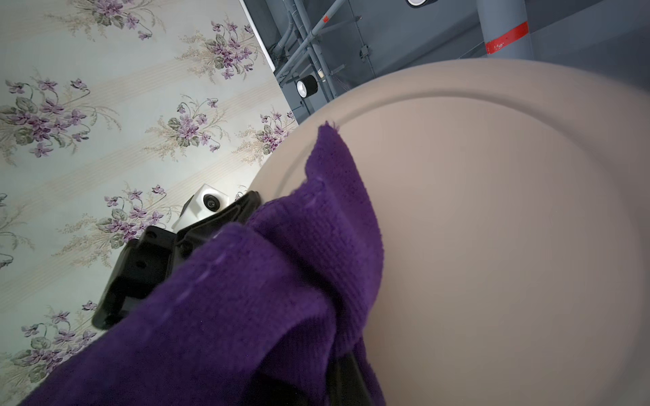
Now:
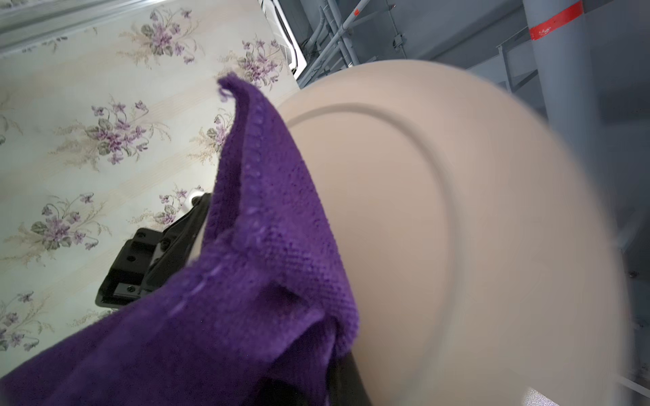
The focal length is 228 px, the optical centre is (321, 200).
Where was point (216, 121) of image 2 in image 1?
[180, 110]
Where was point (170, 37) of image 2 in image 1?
[120, 5]
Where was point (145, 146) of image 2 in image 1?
[85, 136]
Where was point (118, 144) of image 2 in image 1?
[45, 131]
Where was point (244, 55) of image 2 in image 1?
[214, 37]
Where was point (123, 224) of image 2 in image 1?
[52, 235]
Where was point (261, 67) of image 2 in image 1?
[233, 53]
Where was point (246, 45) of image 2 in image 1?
[216, 26]
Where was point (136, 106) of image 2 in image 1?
[73, 84]
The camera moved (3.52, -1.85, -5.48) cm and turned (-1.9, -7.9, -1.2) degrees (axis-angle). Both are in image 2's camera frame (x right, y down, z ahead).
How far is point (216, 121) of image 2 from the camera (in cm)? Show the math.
Match in image 1: (180, 110)
Lens distortion: small
Corrected for the turn = (180, 110) rotated by (1.9, 7.9, 1.2) degrees = (221, 105)
Disparity in y = 105 - 121 = -16 px
Pixels from centre = 105 - 200 = -95 px
Depth = (focal length * move down - pixels from centre * move ahead) / disparity = (228 * (-1.85) - (-95) * (-5.48)) / (-16) = (-421.8 - 520.6) / (-16) = -942.4 / (-16) = 58.9 cm
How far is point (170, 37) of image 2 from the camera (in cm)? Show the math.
Match in image 1: (120, 5)
Lens distortion: small, but non-square pixels can throw off triangulation
Depth ~ 53.6 cm
